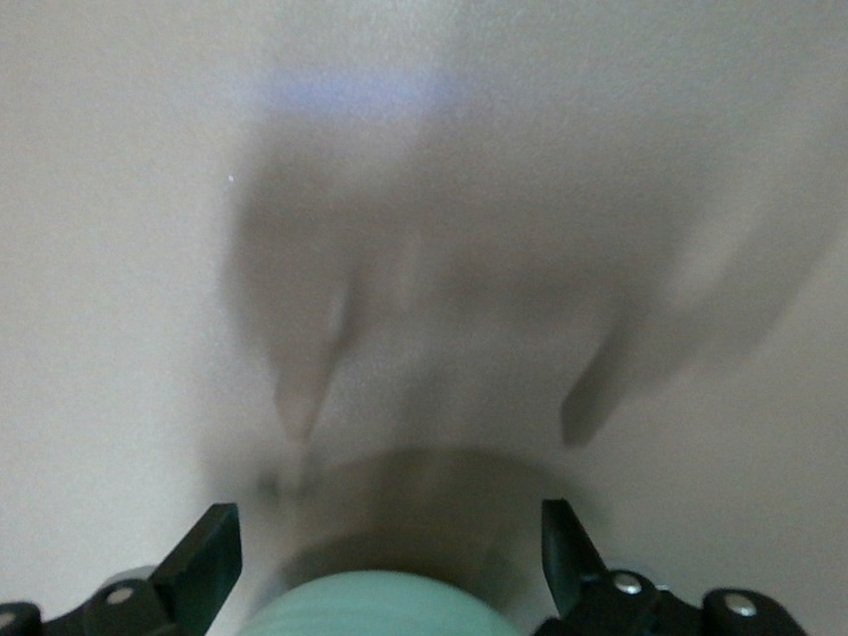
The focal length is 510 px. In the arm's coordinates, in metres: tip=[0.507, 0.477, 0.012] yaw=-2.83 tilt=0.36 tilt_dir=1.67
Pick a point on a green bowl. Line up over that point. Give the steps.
Green bowl: pixel (379, 611)
Going straight down, the gripper lands at: (396, 487)
Error right in the image ≈ -0.002 m
Error up in the image ≈ -0.020 m
Image right, in the arm's axes = (cos(yaw), sin(yaw)) = (cos(-2.83), sin(-2.83)) = (-0.952, -0.307)
Image up, in the arm's axes = (-sin(yaw), cos(yaw)) = (0.307, -0.952)
Move = error right × image right + error up × image up = -0.002 × (-0.952, -0.307) + (-0.020) × (0.307, -0.952) = (-0.004, 0.020) m
Goal = tip + move = (0.507, 0.477) + (-0.004, 0.020) = (0.503, 0.497) m
Distance to move = √((-0.004)² + 0.020²) = 0.02040 m
Lined up to begin with (within 0.02 m)? 0.02040 ≥ 0.02, so no
